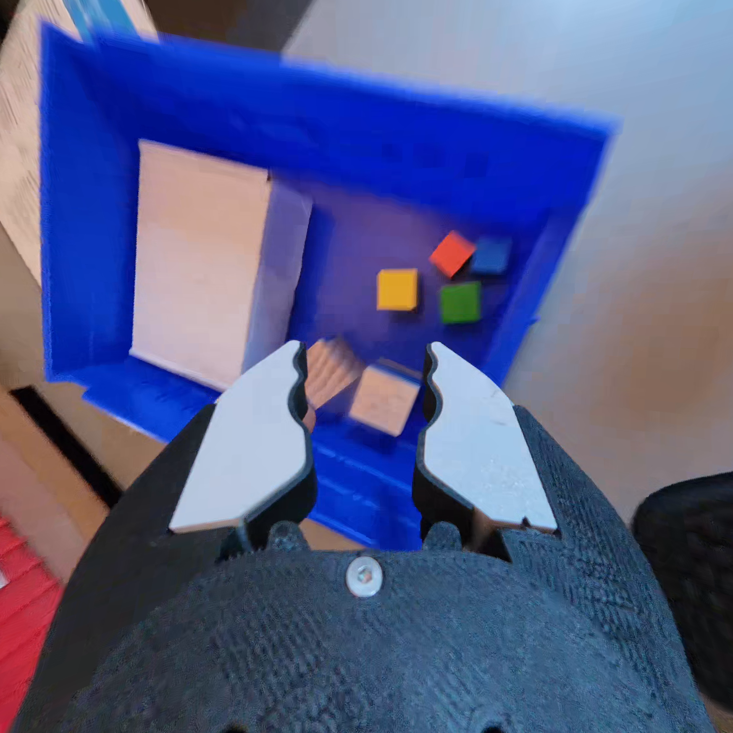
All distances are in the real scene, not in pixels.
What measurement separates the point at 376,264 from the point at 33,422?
17.88 inches

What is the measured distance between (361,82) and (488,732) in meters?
0.182

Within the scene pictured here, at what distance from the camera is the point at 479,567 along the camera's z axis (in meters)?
0.051

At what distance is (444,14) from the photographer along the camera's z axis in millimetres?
194

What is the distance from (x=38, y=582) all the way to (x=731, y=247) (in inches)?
27.80

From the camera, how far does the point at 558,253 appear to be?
0.161 metres

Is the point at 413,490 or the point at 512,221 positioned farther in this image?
the point at 512,221

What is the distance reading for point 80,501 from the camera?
1.154 ft

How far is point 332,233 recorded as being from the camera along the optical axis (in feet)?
0.791

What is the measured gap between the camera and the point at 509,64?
0.190 m

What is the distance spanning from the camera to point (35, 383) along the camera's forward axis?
0.391 meters

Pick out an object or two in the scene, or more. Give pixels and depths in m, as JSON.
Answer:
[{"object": "red cube", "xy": [452, 254], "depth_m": 0.201}, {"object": "blue bin", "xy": [277, 103], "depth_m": 0.155}, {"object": "yellow cube", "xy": [396, 289], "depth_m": 0.210}, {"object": "green cube", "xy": [460, 302], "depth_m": 0.201}, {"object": "blue cube", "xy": [491, 255], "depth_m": 0.195}, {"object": "closed white mailer box", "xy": [198, 257], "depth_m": 0.217}]

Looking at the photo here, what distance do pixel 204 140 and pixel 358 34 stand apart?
0.438 feet

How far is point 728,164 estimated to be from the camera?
171mm

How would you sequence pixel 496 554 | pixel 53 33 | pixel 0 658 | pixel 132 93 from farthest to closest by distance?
pixel 0 658 → pixel 132 93 → pixel 53 33 → pixel 496 554

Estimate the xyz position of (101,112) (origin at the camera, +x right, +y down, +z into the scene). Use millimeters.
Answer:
(-165, -159, 192)

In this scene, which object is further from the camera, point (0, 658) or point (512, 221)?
point (0, 658)

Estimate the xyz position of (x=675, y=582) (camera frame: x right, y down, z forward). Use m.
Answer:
(0.206, 0.145, 0.206)
